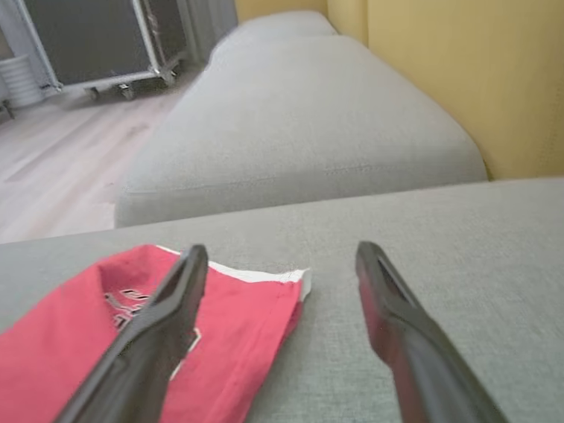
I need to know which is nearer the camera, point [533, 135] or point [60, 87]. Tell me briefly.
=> Point [533, 135], it seems.
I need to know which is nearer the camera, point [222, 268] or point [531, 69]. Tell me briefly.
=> Point [222, 268], it seems.
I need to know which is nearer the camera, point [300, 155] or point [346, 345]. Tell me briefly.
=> Point [346, 345], it seems.
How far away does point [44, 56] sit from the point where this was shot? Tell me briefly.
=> Estimated at 2260 mm.
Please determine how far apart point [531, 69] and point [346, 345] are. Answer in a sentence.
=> That's roughly 429 mm.
